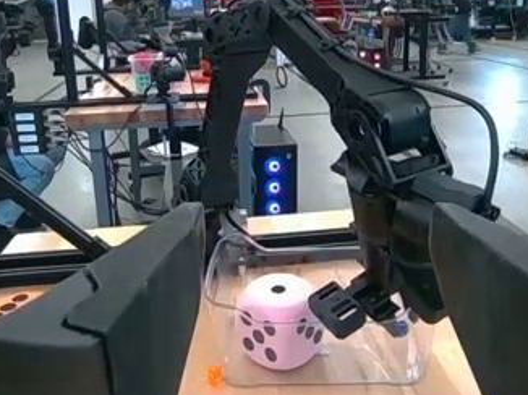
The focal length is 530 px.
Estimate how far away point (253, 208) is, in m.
2.751
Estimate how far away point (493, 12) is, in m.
5.944
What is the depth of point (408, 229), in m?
0.445
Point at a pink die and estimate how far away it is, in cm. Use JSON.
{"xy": [279, 331], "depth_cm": 56.1}
